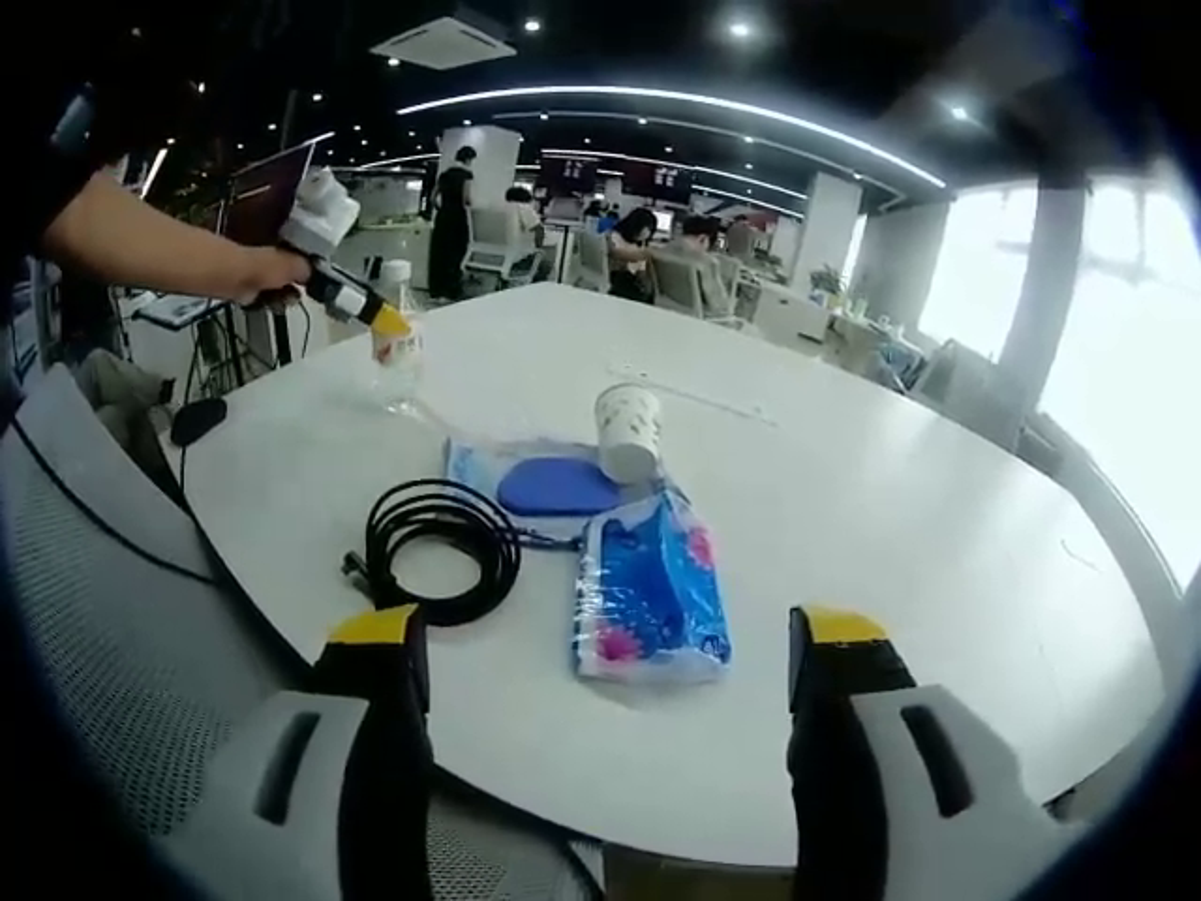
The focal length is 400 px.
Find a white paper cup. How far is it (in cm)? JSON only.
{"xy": [627, 408], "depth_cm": 37.6}
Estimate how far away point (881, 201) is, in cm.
386.2
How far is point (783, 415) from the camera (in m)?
0.625
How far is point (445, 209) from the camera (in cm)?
298.8
